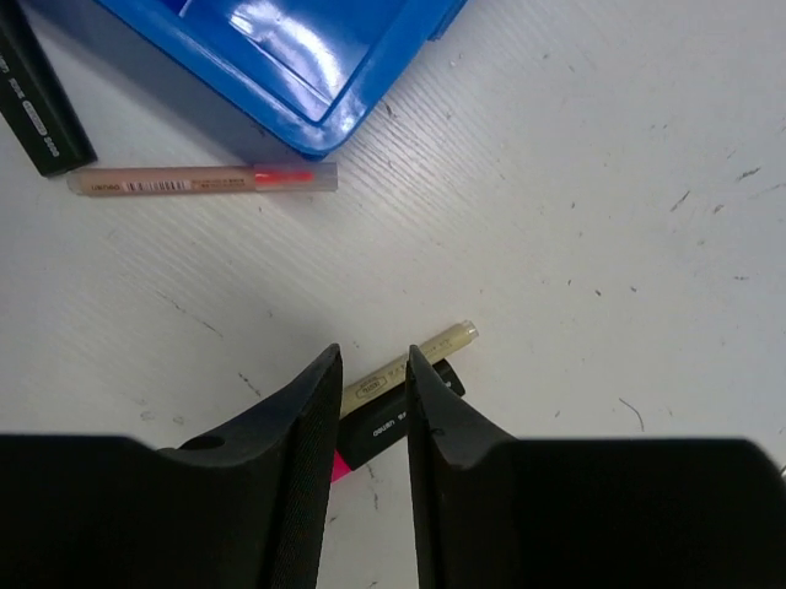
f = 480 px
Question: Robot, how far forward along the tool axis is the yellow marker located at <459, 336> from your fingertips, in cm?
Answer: 6.4 cm

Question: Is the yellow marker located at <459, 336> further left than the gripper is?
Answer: No

